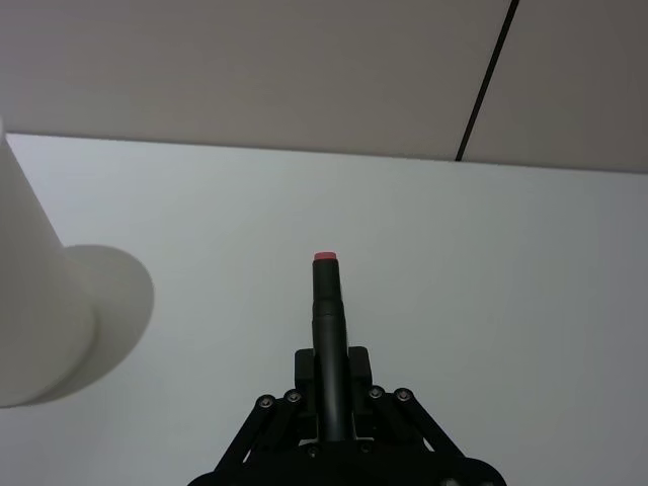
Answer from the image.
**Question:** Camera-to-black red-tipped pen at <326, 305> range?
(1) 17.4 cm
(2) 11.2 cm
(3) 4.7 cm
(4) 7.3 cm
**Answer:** 1

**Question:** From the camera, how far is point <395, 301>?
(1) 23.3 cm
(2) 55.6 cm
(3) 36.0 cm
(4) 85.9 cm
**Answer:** 1

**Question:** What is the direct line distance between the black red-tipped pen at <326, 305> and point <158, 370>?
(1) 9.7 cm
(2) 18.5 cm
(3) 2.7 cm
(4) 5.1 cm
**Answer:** 1

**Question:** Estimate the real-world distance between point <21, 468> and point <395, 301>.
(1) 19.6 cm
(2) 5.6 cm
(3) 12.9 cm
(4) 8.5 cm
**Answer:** 1

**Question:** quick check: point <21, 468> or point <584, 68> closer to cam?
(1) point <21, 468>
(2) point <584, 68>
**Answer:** 1

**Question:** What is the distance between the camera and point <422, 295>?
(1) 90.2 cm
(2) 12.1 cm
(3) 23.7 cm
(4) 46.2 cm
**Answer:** 3

